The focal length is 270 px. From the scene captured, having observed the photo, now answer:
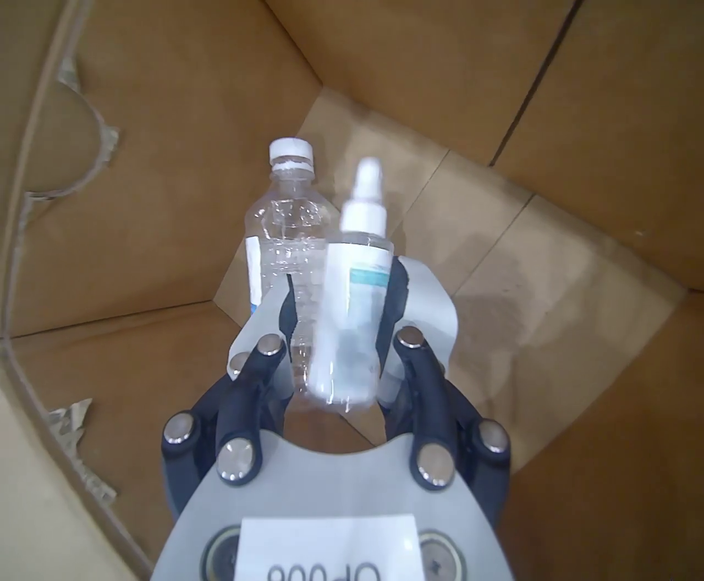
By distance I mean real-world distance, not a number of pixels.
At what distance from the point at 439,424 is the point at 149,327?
0.212 meters

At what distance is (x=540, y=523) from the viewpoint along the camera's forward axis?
0.134m

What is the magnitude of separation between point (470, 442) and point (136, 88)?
182 mm

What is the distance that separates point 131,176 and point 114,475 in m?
0.145

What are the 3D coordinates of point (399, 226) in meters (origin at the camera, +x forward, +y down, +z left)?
(0.194, -0.042, -0.044)

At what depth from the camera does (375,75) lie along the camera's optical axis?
5.55 inches

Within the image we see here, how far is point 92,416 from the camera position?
128 millimetres

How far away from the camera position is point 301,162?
175mm

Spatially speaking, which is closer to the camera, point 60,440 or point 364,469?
point 364,469

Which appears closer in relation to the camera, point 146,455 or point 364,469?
point 364,469

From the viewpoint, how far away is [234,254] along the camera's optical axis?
0.249 metres

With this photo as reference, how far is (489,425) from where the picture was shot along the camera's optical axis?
6.8 cm

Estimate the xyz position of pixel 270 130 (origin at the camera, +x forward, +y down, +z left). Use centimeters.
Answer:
(18.5, -11.0, 4.9)

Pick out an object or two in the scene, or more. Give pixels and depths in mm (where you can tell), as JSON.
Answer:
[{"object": "small spray bottle", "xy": [352, 296], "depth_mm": 107}, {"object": "cardboard box", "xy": [494, 82], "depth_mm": 93}, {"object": "clear water bottle", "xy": [286, 231]}]

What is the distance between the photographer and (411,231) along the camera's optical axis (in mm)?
191

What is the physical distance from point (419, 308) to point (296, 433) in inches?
5.69

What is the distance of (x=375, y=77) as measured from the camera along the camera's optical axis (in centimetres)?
14.3

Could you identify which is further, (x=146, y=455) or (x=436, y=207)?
(x=436, y=207)
